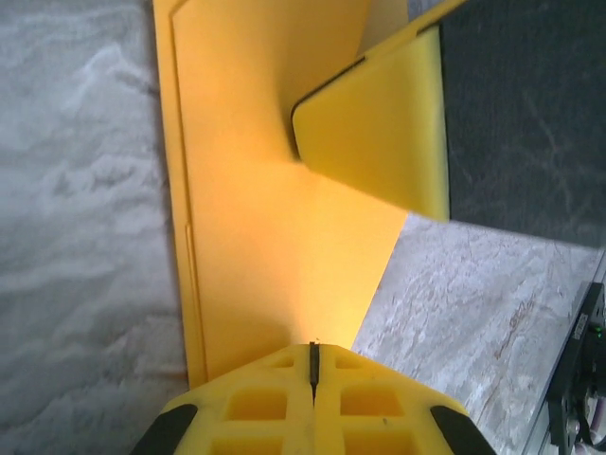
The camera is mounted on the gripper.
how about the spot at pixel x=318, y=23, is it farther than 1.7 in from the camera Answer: Yep
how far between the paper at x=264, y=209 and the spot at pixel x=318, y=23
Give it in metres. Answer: Approx. 0.053 m
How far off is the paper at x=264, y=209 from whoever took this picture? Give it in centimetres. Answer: Approx. 8.8 cm
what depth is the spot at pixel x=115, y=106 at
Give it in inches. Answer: Approx. 2.6 in
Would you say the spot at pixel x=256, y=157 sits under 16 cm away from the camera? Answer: Yep
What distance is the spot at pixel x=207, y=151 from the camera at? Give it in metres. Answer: Approx. 0.077 m
